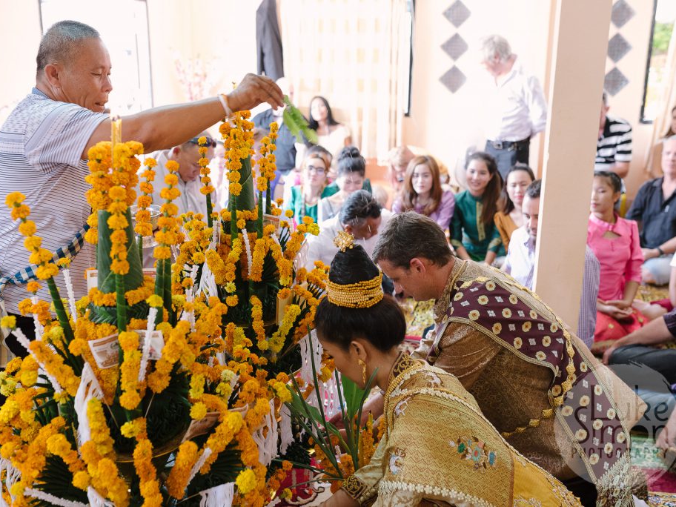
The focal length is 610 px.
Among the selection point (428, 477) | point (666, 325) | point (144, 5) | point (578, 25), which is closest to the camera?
point (428, 477)

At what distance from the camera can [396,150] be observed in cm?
527

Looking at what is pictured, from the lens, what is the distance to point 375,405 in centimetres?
179

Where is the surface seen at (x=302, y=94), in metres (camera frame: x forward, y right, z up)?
(7.05, -0.41, 1.85)

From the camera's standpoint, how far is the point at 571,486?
1791 mm

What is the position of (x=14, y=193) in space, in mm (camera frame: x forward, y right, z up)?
(846, -457, 84)

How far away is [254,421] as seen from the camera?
104 centimetres

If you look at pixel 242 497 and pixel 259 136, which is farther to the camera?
pixel 259 136

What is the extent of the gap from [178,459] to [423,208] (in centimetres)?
379

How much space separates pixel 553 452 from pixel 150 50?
19.7 ft

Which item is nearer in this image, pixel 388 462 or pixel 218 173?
pixel 388 462

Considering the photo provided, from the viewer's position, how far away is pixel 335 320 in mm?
1349

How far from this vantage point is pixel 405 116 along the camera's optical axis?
23.0 feet

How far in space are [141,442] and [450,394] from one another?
26.9 inches

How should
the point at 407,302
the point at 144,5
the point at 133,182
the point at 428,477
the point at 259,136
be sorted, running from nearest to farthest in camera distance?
the point at 133,182 < the point at 428,477 < the point at 407,302 < the point at 259,136 < the point at 144,5

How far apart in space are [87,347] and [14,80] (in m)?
4.40

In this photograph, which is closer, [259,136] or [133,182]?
[133,182]

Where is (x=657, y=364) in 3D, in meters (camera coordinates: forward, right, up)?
(3.16, 1.64, -0.57)

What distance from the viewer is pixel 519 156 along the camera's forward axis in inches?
218

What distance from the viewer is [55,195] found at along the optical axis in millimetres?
1544

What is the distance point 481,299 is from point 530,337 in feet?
0.59

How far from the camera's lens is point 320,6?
22.3 feet

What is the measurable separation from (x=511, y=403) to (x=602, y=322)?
2.12 meters
